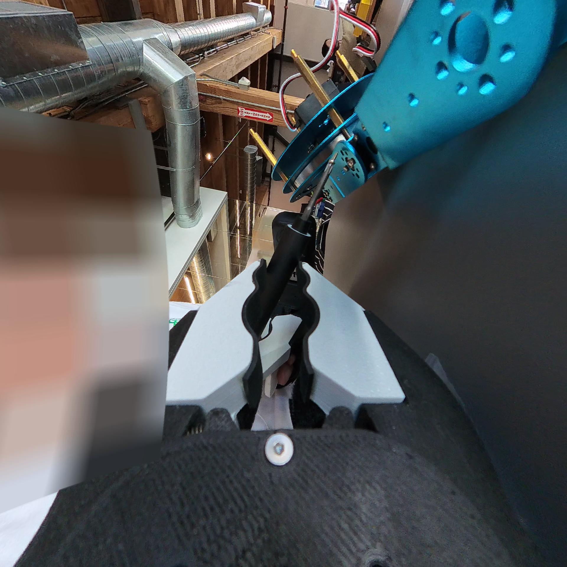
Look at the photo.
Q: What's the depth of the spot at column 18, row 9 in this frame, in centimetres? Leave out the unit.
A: 125.9
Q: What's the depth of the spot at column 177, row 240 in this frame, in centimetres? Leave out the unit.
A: 326.2
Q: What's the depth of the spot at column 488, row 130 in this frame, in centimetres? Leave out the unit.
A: 9.5
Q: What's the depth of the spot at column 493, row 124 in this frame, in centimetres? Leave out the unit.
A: 9.3
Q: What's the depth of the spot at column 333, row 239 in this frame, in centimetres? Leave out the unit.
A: 40.0
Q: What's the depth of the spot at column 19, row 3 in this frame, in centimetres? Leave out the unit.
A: 133.4
